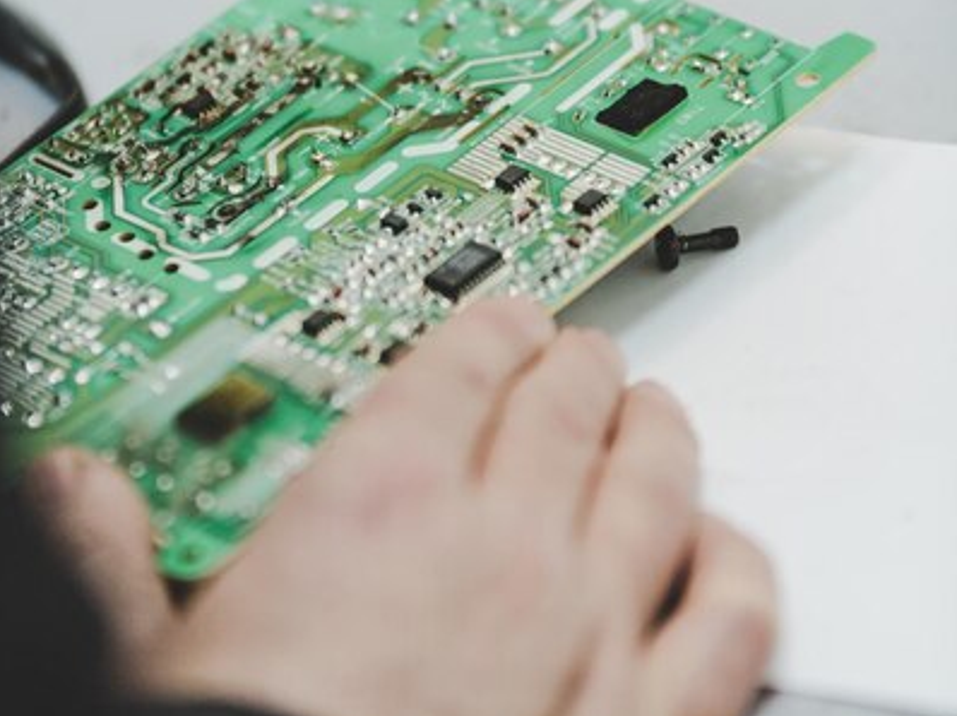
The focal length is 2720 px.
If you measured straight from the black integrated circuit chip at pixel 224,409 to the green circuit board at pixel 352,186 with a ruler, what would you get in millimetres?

59 mm.

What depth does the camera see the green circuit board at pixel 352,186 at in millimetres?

478 mm.

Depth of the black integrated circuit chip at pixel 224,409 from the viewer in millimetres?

437 mm.

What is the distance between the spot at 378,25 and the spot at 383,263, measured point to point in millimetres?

70 mm.

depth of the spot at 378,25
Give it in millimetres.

516 mm.

